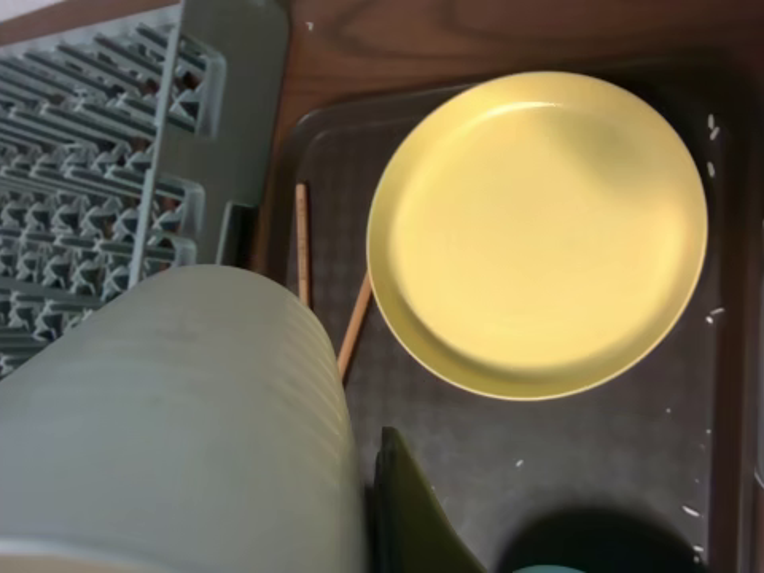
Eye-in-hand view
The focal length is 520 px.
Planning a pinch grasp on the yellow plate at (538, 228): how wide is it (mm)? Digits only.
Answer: 184
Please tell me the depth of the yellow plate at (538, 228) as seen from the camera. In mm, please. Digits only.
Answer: 298
